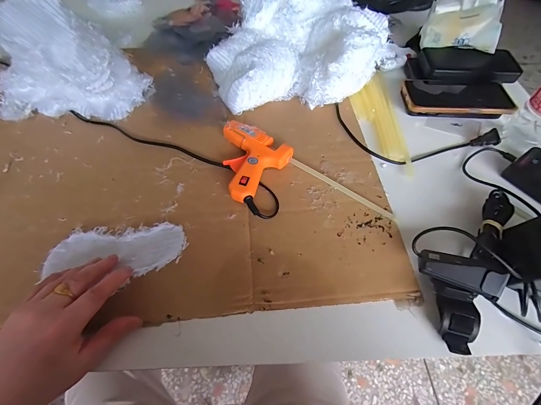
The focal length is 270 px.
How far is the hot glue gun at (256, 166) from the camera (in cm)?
38.8
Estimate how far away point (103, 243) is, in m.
0.321
